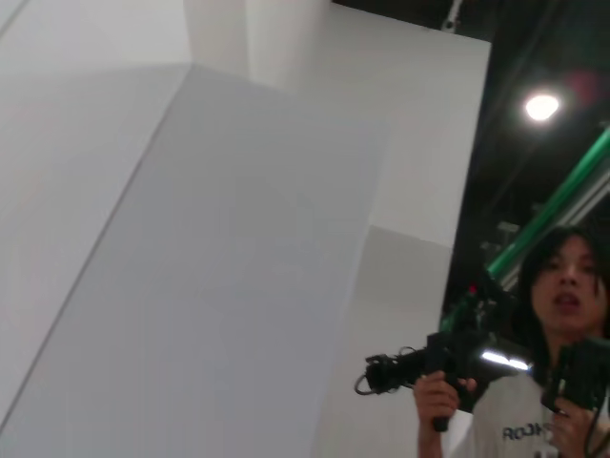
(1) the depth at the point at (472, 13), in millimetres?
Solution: 3491
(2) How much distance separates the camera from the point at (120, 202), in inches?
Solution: 35.7
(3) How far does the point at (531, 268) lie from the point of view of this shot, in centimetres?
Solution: 123.5
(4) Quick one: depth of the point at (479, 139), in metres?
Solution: 4.528
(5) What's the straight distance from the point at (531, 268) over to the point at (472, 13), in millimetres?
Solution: 2698
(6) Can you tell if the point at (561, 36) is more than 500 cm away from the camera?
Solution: No
